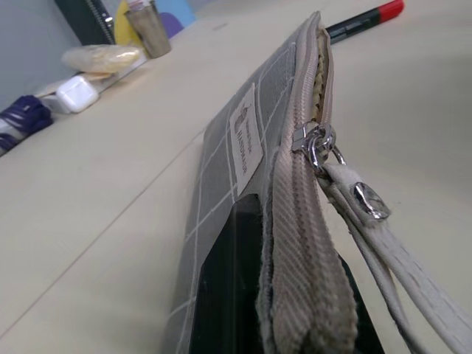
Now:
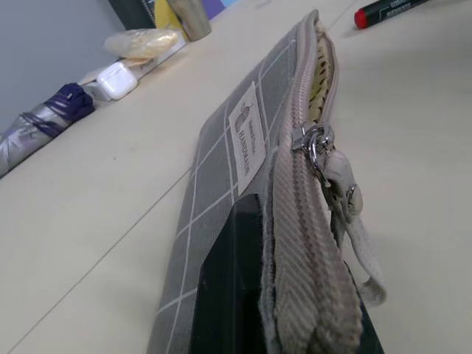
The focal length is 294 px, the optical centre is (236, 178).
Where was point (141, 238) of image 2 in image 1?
[113, 239]
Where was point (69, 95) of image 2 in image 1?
[26, 107]
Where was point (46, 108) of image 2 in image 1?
[1, 120]
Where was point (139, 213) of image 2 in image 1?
[108, 217]
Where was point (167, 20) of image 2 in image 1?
[129, 37]
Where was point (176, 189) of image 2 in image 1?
[144, 193]
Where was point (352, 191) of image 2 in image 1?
moved
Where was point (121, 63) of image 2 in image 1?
[81, 77]
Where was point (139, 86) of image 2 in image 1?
[100, 100]
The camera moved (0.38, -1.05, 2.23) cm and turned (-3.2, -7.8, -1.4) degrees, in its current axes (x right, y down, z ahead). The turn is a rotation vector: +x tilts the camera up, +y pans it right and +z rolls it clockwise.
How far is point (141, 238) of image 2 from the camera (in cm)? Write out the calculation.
Match in image 1: (113, 239)
Lens distortion: small
Corrected for the turn = (113, 239) rotated by (3.2, 7.8, 1.4) degrees = (158, 217)
Parallax in y = 217 − 238 = -21 px
Pixels from centre = 217 − 178 = 39 px
Depth = (focal length × move down − pixels from centre × move ahead) ÷ parallax = (294 × (-1.05) − 39 × 2.23) ÷ (-21) = (-308.7 − 86.97) ÷ (-21) = -395.67 ÷ (-21) = 18.8 cm
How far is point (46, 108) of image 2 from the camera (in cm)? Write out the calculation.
Match in image 1: (1, 120)
Lens distortion: too large to triangulate
Depth ≈ 43.8 cm
